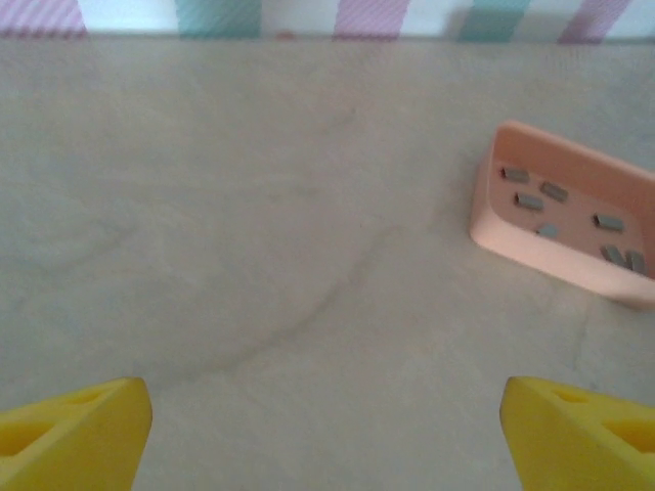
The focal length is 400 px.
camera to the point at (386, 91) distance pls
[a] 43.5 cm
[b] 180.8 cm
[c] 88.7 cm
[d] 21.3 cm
a
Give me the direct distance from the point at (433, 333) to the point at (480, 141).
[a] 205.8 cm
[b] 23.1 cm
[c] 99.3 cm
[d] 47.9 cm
b
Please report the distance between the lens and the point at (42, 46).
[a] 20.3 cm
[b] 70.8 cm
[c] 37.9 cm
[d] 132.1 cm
c
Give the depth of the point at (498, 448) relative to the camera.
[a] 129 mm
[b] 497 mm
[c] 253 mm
c
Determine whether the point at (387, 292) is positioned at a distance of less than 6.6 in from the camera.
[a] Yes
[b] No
b
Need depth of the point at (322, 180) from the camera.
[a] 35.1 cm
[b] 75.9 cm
a
